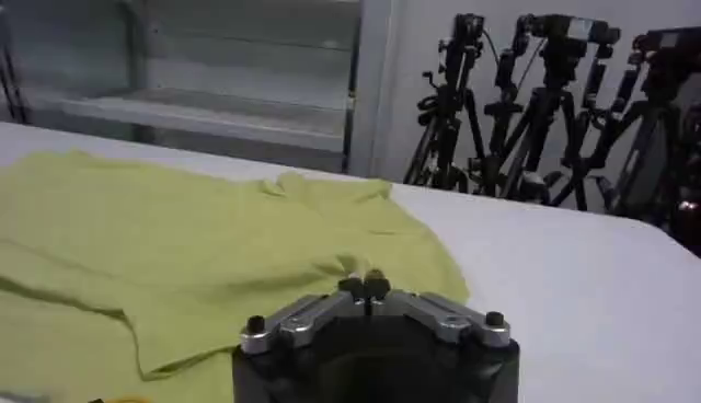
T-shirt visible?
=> yes
